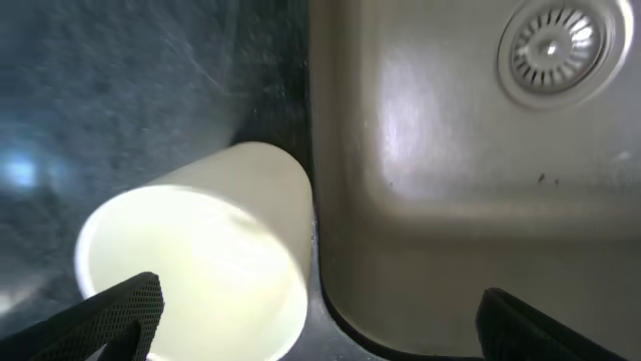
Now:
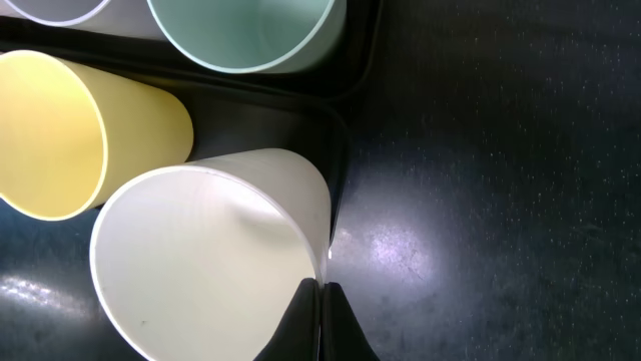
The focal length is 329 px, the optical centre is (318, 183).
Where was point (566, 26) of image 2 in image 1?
out of view
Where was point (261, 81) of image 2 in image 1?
out of view
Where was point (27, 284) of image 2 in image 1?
out of view
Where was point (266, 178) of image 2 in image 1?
moved
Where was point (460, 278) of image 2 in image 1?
out of view
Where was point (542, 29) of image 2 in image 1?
out of view
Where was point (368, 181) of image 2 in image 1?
out of view
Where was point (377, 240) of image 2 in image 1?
out of view
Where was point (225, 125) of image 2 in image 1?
out of view
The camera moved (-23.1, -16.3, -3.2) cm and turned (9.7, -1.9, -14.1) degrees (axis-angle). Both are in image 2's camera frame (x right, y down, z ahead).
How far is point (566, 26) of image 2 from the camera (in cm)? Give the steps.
In image 1: out of view, so can't triangulate
Depth ≈ 17.2 cm
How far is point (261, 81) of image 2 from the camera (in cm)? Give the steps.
In image 1: out of view, so can't triangulate
Depth ≈ 20.0 cm
